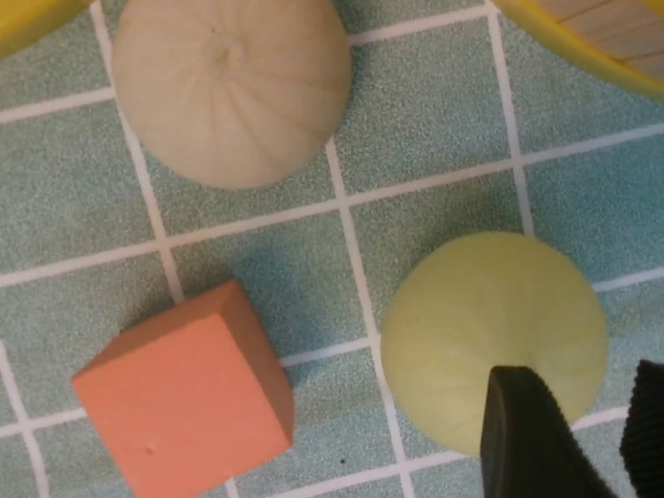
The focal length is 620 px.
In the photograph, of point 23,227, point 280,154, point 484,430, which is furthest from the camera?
point 23,227

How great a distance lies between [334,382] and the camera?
17.8 cm

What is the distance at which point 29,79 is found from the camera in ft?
0.53

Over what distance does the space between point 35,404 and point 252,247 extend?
2.86 inches

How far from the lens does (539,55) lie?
169mm

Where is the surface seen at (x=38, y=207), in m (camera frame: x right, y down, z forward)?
(-0.076, -0.011, 0.165)

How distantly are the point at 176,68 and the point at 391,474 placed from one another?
12.7 centimetres

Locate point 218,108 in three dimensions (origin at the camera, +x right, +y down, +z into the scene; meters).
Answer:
(-0.023, -0.029, 0.130)

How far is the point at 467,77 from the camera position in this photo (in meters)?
0.17

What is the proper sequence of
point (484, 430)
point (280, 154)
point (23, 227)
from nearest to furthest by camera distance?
point (484, 430), point (280, 154), point (23, 227)

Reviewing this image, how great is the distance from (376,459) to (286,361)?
0.04 meters

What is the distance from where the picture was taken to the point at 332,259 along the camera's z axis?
0.17 m

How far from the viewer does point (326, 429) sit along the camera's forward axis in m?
0.18

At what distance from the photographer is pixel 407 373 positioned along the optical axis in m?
0.14

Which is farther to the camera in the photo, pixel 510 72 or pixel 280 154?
pixel 510 72

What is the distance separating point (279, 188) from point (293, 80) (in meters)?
0.04

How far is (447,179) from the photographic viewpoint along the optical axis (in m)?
0.17

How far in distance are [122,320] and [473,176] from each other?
10.3 cm

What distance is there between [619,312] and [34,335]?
0.16 meters

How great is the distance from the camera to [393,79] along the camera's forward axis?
0.17m

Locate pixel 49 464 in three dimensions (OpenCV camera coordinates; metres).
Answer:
(-0.078, 0.060, 0.175)

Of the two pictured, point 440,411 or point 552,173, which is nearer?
point 440,411
